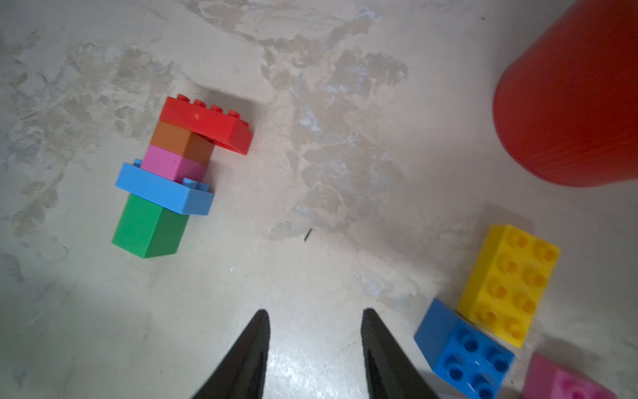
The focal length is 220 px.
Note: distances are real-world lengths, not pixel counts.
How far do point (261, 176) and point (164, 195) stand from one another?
0.074 metres

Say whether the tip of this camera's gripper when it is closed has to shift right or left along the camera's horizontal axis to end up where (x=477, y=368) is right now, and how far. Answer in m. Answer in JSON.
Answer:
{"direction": "right", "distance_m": 0.087}

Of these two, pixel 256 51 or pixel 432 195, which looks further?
pixel 256 51

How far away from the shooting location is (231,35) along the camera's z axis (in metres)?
0.218

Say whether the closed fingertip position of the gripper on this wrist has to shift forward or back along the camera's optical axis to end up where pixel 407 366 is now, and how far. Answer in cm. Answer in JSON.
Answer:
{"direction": "back", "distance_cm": 3.0}

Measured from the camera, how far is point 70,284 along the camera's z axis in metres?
0.210

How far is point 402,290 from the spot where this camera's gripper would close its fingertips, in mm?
99

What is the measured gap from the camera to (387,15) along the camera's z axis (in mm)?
197

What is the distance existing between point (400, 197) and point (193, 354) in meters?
0.208

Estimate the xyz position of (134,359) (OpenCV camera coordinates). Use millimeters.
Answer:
(-156, 130, 192)

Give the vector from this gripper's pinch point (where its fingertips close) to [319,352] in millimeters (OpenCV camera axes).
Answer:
(3, 60, 77)

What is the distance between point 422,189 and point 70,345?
0.333 metres

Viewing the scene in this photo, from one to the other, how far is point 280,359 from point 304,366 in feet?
0.064

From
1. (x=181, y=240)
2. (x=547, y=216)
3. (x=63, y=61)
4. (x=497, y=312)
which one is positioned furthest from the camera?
(x=63, y=61)

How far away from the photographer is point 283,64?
0.675 feet

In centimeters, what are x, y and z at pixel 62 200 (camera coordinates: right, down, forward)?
(-25.2, 0.3, 22.2)

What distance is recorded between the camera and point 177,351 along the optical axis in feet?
0.617

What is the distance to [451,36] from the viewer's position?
0.185 metres

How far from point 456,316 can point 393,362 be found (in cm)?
9.0

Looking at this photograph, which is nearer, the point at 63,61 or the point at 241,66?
the point at 241,66

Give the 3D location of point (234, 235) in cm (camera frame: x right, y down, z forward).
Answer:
(-7.0, 3.1, 19.3)

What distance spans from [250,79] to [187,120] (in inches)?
2.72

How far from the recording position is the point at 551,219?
6.28 inches

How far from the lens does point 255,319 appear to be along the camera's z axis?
87 mm

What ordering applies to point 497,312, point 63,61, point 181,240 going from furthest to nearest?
point 63,61 > point 181,240 > point 497,312

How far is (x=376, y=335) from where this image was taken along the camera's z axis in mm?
77

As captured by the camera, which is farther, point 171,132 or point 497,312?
point 171,132
